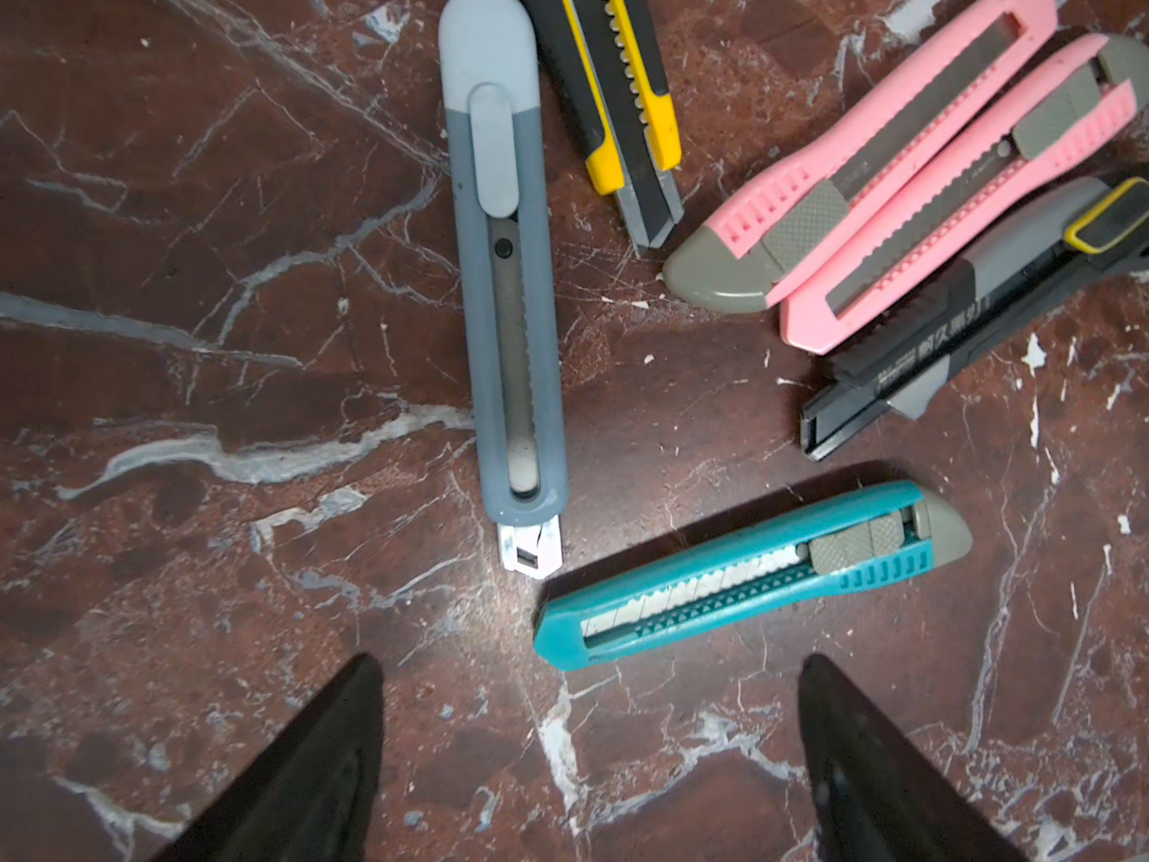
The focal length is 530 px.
(1) How much is the width of the teal plastic art knife near (876, 536)? I need it in cm. No need to be exact.
Solution: Around 3 centimetres.
(2) Before I go further, how long is the teal plastic art knife near (876, 536)? I need it in cm. No need to be exact.
Solution: Around 15 centimetres.
